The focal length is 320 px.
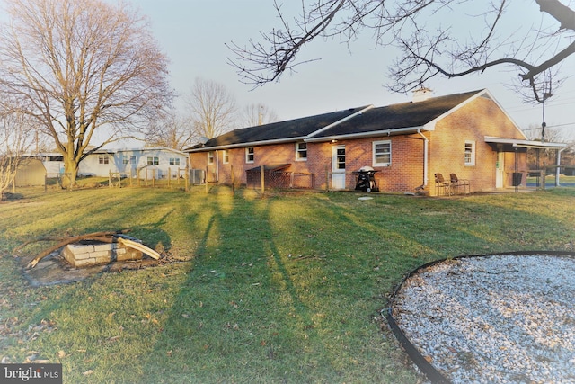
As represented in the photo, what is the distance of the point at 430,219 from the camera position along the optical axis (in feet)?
26.7

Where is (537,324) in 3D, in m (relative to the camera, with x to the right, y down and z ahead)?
(2.41, 1.27, 3.11)

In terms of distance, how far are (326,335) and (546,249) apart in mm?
5014

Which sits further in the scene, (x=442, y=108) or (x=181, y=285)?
(x=442, y=108)

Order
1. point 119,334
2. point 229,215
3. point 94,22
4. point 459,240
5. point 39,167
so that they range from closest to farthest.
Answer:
point 119,334 < point 459,240 < point 229,215 < point 94,22 < point 39,167

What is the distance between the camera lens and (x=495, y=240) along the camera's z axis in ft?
20.5

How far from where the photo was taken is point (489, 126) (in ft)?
52.8

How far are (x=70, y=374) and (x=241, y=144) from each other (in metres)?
18.7

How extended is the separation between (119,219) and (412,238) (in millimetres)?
7536

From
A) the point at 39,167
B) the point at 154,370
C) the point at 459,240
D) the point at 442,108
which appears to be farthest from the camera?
the point at 39,167

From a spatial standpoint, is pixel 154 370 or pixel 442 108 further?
pixel 442 108

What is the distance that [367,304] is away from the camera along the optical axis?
11.7ft

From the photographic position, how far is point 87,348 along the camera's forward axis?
2746 millimetres

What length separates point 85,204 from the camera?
40.0 feet

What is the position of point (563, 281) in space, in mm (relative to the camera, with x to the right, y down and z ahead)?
(3567, 1148, 4168)

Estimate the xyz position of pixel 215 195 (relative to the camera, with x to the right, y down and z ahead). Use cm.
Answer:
(-329, 16, 1466)

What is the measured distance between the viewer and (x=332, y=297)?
3762mm

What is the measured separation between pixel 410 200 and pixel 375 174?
333cm

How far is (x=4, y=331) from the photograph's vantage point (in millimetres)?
3080

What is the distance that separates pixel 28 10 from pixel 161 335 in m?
23.9

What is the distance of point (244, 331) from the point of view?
3.03 metres

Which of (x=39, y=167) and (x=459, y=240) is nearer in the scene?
(x=459, y=240)

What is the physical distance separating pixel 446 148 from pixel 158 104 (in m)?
18.6
